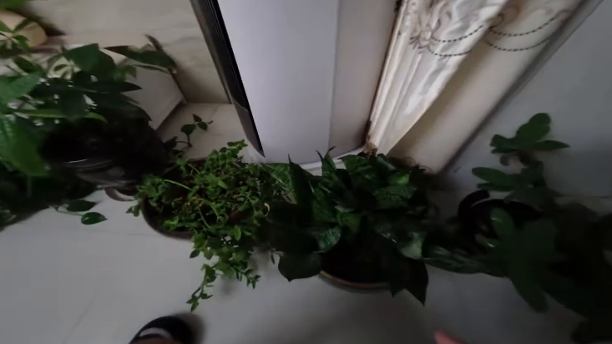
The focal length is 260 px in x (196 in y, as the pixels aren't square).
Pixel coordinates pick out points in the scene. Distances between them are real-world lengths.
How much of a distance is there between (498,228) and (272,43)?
0.53 metres

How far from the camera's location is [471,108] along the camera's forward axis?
1.534 ft

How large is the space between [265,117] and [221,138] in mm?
409

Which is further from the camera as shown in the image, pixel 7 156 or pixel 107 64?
pixel 107 64

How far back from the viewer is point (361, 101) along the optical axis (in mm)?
667

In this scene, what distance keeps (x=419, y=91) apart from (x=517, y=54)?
13.8cm

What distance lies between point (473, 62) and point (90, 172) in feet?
3.04

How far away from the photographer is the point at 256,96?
0.54 meters

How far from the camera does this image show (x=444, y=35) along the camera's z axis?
325 millimetres

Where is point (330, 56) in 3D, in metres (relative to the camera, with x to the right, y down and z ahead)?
(0.049, -0.296, 0.463)

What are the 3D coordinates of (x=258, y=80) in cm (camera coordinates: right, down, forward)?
(-9.9, -24.9, 49.5)

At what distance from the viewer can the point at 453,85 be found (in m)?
0.44

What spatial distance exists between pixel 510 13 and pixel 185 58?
3.357 feet

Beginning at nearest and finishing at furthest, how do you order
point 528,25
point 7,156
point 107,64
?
point 528,25 < point 7,156 < point 107,64

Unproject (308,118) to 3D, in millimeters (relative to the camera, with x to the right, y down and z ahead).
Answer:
(5, -177, 638)

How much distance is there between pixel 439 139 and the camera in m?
0.57

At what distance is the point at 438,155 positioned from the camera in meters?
0.61

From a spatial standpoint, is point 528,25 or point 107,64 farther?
point 107,64

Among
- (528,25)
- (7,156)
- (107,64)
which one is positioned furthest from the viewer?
(107,64)

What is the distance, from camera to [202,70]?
0.94 meters

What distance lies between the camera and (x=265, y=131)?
67.4 centimetres

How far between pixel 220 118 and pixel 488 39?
958 mm
